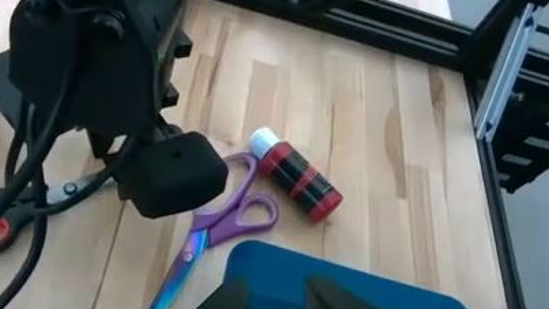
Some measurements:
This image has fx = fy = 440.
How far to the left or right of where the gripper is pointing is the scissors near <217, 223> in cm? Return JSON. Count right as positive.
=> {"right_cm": -2.8}
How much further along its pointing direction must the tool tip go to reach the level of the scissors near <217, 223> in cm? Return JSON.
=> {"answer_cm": 24.8}
